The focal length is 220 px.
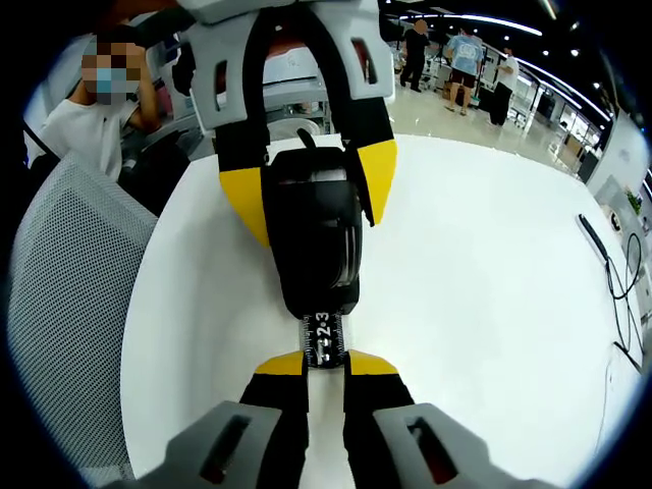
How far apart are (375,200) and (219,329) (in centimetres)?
13.6

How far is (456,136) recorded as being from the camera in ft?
6.339

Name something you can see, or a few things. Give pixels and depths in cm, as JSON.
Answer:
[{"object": "case", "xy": [317, 233], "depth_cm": 9.8}]

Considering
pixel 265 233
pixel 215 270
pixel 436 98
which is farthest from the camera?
pixel 436 98

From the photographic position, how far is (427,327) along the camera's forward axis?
13.4 centimetres

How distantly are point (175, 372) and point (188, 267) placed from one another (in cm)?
9.3

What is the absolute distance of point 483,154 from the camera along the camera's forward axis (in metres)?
0.277

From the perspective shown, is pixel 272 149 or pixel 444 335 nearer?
pixel 444 335

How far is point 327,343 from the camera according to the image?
117 mm

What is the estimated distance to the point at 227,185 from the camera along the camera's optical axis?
9.7 cm

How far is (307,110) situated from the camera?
5.459 feet

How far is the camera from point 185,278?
6.26 inches

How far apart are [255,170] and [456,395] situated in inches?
7.27

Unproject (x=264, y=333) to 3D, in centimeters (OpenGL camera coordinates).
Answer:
(-4.4, -5.5, -13.5)

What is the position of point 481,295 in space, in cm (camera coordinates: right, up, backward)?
(12.6, -3.6, -14.3)

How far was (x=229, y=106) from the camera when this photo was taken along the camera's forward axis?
0.250 ft

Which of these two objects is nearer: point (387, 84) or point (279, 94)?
point (387, 84)

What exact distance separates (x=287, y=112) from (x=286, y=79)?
3.757 feet
